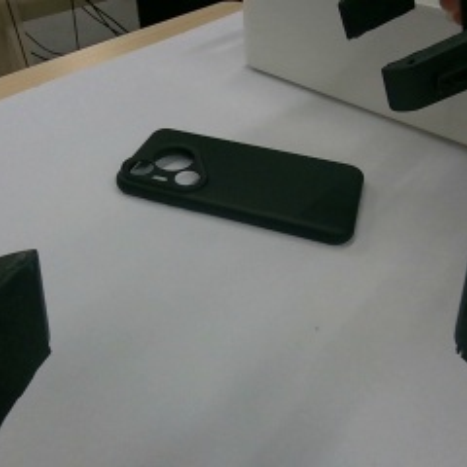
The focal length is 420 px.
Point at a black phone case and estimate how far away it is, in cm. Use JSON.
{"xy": [290, 193], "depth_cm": 28.4}
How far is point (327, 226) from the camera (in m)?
0.26
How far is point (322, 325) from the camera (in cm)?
22.1
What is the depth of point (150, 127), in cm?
36.1
